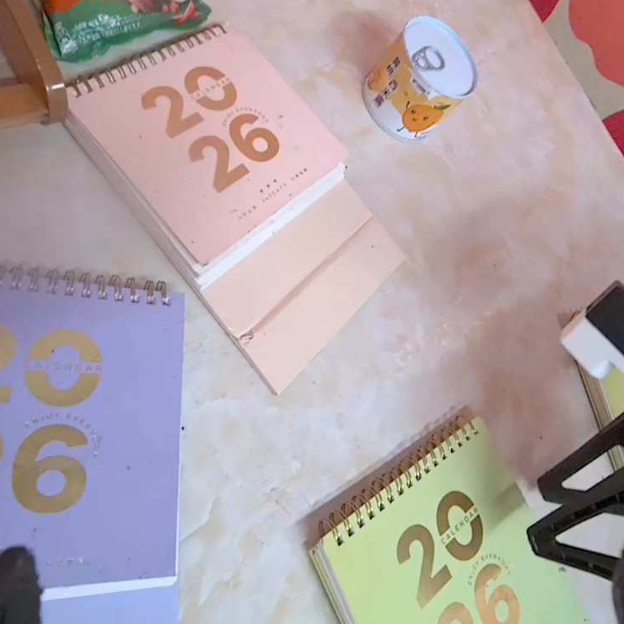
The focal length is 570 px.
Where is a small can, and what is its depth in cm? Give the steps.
Location: (425, 74)
Edge pixels: (376, 122), (460, 38)
Span in pixels = sqrt((460 - 376)^2 + (122 - 38)^2) = 119 px
Actual span ≈ 9.5 cm
Distance = focal length * actual span / span in pixels = 570 * 9.5 / 119 = 45.5 cm
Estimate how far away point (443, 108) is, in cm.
45.5
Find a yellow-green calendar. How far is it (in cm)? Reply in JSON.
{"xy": [459, 615], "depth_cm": 32.9}
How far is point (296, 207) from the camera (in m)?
0.40
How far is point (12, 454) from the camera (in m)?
0.26
